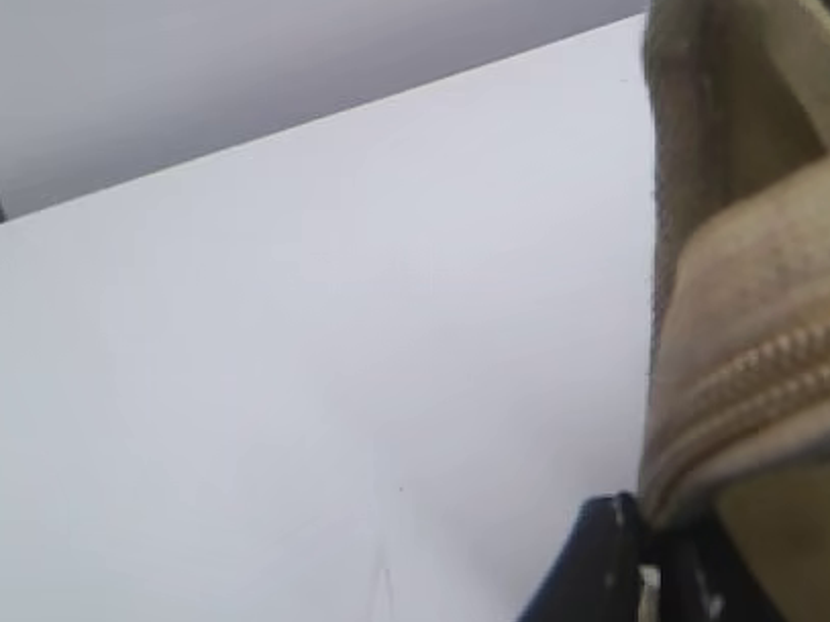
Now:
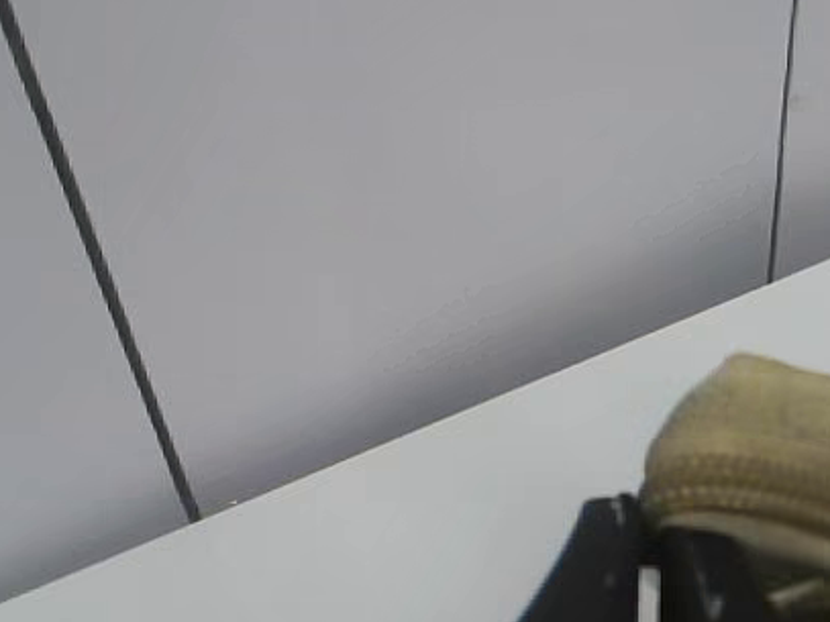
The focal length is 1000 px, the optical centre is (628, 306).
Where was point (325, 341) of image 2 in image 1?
[156, 3]
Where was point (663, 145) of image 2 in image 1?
out of view
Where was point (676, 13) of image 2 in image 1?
out of view
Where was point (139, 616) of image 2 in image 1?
out of view
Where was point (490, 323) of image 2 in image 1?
[368, 9]
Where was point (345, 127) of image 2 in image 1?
out of view
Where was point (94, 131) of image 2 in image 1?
out of view
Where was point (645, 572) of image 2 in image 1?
on the gripper
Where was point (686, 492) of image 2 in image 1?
moved
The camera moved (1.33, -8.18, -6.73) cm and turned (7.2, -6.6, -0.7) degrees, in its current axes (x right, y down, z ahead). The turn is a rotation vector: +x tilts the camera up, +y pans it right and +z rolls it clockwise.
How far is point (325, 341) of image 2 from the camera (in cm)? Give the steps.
Match in image 1: (156, 3)
Lens distortion: small
Without the rotation = (156, 3) rotated by (-7.2, 6.6, 0.7) degrees = (304, 142)
Parallax in y = 142 − 341 = -199 px
Pixels from centre = 142 − 306 = -164 px
Depth = (focal length × move down − pixels from centre × move ahead) / parallax = (1000 × (-8.18) − (-164) × (-6.73)) / (-199) = (-8180 − 1103.72) / (-199) = -9283.72 / (-199) = 46.7 cm
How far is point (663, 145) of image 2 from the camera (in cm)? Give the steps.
Match in image 1: out of view, so can't triangulate
Estimated depth ≈ 53.0 cm
